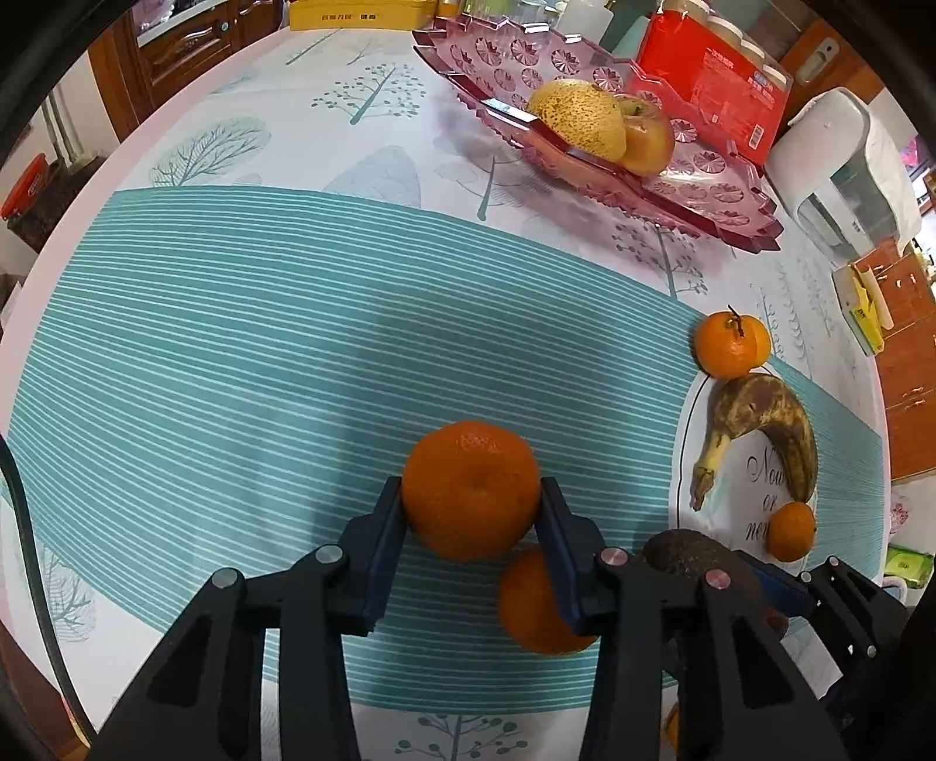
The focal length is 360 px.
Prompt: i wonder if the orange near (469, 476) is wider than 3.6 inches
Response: No.

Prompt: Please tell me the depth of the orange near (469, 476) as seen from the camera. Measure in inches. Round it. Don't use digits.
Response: Four inches.

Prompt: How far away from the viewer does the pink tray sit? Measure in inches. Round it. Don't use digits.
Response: Eight inches.

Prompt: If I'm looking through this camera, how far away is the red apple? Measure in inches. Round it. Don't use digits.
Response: Seven inches.

